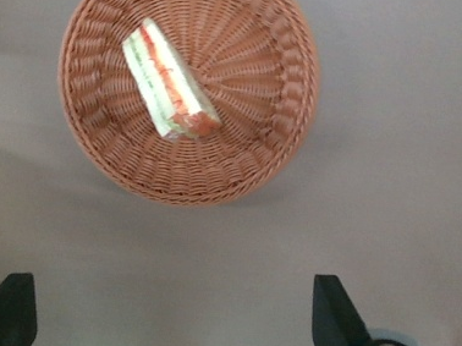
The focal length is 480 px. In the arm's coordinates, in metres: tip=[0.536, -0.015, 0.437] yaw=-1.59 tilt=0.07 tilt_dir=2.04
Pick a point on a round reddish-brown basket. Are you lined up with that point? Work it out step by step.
Round reddish-brown basket: at (232, 22)
Spot straight below the gripper: (222, 104)
Error right in the picture ≈ 0.013 m
Error up in the picture ≈ 0.097 m
Picture right, in the arm's axes = (cos(yaw), sin(yaw)) = (cos(-1.59), sin(-1.59)) = (-0.019, -1.000)
Picture up, in the arm's axes = (-sin(yaw), cos(yaw)) = (1.000, -0.019)
Move = error right · picture right + error up · picture up = 0.013 · (-0.019, -1.000) + 0.097 · (1.000, -0.019) = (0.097, -0.015) m
Goal = tip + move = (0.536, -0.015) + (0.097, -0.015) = (0.633, -0.030) m
Distance to move = √(0.097² + (-0.015)²) = 0.098 m
Lined up (within 0.02 m)? 0.098 ≥ 0.02, so no
